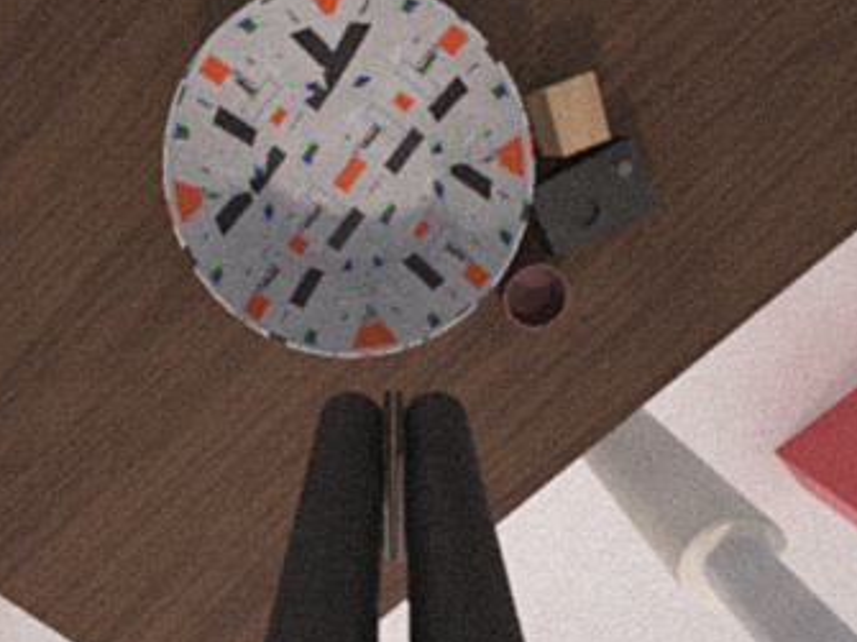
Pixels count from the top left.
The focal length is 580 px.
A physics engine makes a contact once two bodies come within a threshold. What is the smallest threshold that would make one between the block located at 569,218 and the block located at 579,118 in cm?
0.7
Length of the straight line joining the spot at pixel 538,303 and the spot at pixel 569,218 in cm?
6.4
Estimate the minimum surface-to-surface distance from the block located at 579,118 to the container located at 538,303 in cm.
6.5
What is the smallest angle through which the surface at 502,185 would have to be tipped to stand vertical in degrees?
23
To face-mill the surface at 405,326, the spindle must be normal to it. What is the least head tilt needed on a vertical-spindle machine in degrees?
72
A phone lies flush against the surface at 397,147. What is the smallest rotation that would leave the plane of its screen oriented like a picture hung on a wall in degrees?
90
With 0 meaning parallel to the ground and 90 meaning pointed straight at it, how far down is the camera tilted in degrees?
72
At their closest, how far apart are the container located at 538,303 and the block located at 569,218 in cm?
0.6
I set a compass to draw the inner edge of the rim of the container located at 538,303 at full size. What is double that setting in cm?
3.9
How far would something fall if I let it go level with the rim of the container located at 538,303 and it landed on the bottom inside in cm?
2.5
